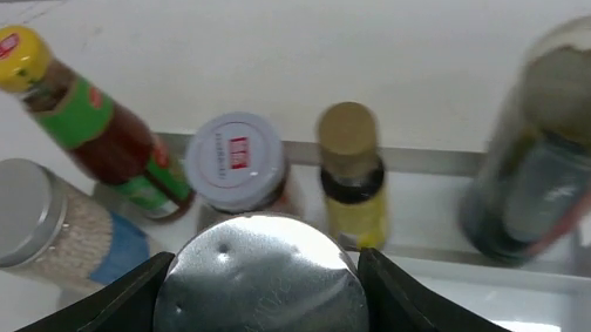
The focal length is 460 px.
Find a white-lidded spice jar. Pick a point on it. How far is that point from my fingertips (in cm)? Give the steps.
Where the fingertips would meet: at (268, 261), depth ~ 14.9 cm
White-lidded spice jar: at (21, 221), depth ~ 22.9 cm
Ahead = object depth - fingertip depth = 22.9 - 14.9 = 8.0 cm
Right of the fingertips ~ -12.6 cm
Down from the fingertips ~ -0.9 cm
Total distance = sqrt(ahead**2 + right**2 + down**2) = sqrt(8.0**2 + (-12.6)**2 + (-0.9)**2) = 15.0 cm
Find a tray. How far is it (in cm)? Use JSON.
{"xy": [548, 299], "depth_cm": 30.4}
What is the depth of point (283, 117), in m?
0.399
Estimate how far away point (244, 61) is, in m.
0.431
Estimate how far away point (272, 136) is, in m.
0.279
